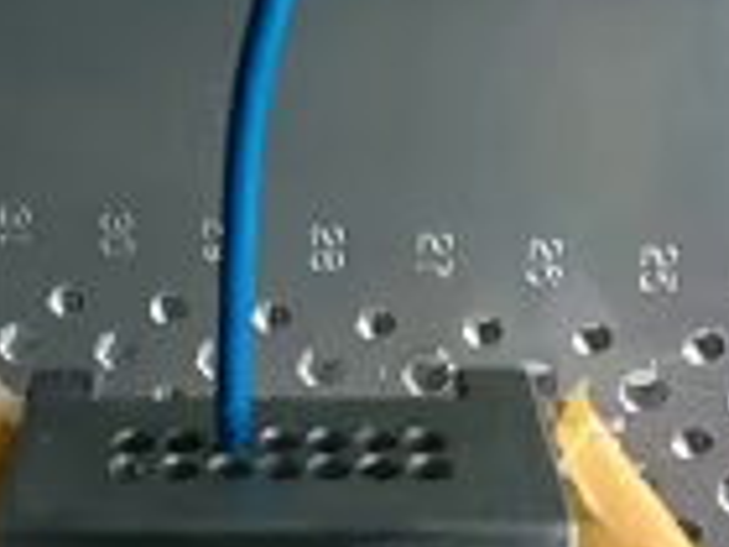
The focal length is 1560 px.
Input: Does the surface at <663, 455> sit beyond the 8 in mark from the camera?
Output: Yes.
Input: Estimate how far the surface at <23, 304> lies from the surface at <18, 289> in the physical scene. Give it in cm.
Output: They're about 0.3 cm apart.
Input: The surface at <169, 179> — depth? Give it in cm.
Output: I'd estimate 28.7 cm.
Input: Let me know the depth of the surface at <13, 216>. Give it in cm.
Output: Roughly 29.3 cm.
